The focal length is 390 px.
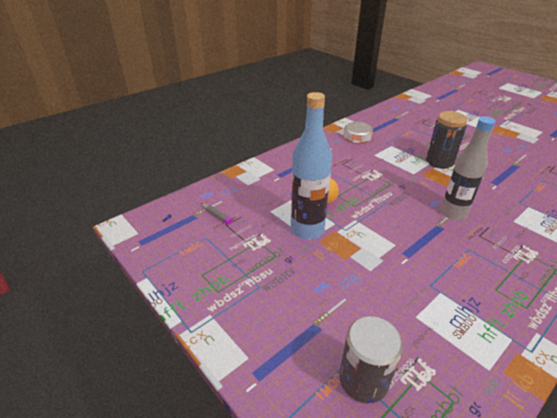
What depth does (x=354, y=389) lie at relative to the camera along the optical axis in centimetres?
53.8

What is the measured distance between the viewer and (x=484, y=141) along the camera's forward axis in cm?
76.5

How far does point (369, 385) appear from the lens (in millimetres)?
517

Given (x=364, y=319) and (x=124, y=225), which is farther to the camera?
(x=124, y=225)

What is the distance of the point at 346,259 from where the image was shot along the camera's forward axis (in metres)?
0.775

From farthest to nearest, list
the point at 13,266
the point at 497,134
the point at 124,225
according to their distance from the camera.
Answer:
the point at 13,266 > the point at 497,134 > the point at 124,225

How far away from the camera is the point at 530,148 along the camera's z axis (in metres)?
1.131

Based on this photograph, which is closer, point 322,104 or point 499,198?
point 322,104

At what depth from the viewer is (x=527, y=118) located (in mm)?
1288

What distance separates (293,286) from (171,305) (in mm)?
224

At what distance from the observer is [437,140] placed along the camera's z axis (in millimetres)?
1004

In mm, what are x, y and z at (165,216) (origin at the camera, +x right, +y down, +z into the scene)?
(-258, 17, 883)

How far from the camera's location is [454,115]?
3.242ft

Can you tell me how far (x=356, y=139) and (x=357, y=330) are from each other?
732 mm

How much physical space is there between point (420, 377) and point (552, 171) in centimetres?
77.0

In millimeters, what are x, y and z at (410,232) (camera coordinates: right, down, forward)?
(287, 52, 839)

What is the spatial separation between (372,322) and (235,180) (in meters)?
0.574
